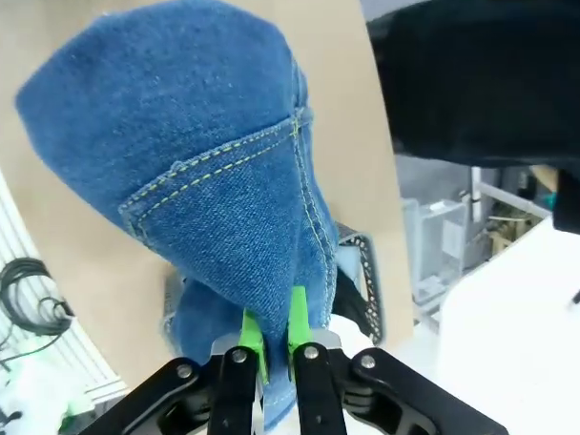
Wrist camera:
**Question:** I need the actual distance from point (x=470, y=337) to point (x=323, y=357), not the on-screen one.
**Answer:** 1.012 metres

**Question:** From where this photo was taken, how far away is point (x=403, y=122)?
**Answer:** 0.662 metres

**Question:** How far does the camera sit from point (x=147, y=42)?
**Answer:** 0.099 metres

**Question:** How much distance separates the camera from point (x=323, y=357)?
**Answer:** 0.098 metres

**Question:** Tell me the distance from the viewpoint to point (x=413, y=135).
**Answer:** 0.661 metres

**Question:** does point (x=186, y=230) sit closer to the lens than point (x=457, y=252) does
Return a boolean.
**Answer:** true

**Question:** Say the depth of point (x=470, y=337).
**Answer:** 0.900 metres

